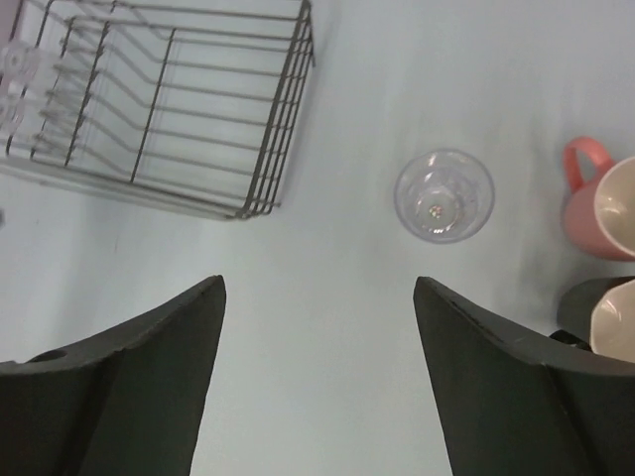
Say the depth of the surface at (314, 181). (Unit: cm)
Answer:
44.9 cm.
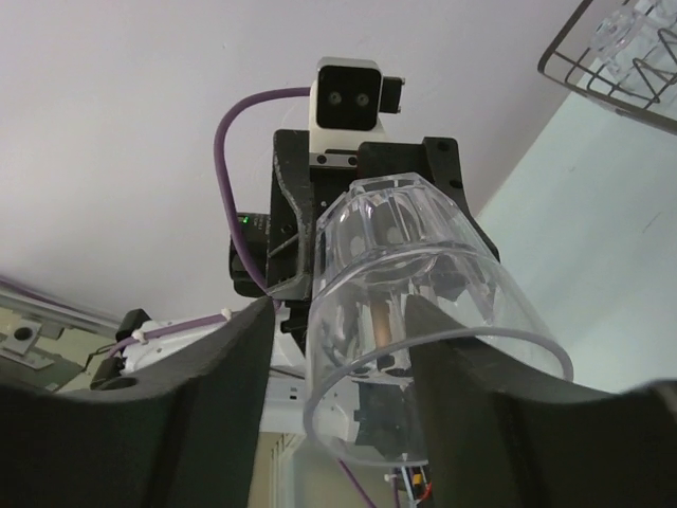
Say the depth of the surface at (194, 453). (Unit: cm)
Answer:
7.2 cm.
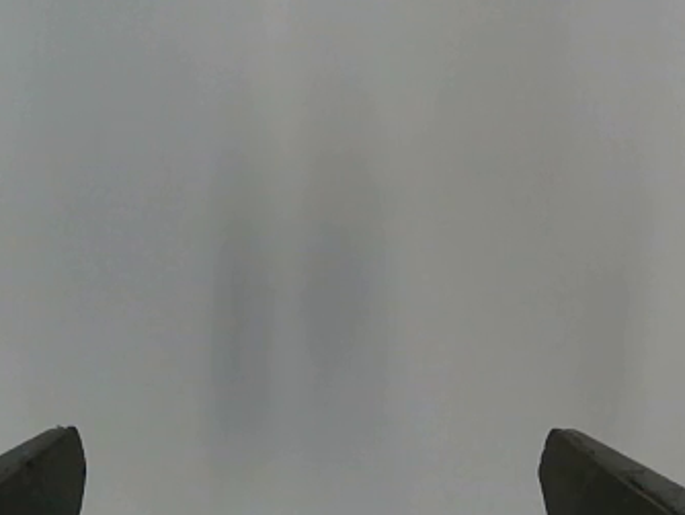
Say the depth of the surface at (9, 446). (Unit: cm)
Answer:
29.4 cm.
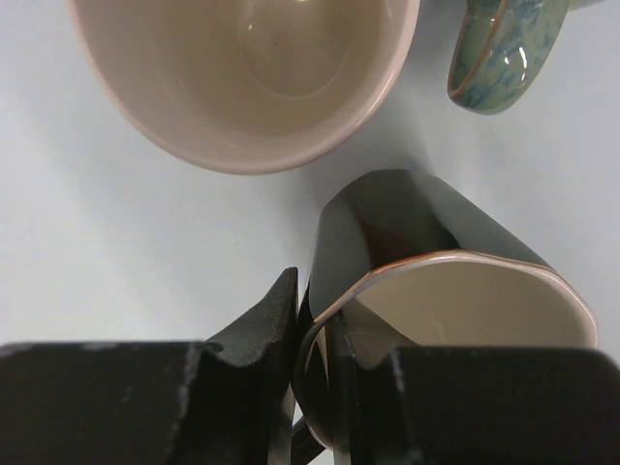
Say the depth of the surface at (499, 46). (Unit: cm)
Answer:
11.5 cm.
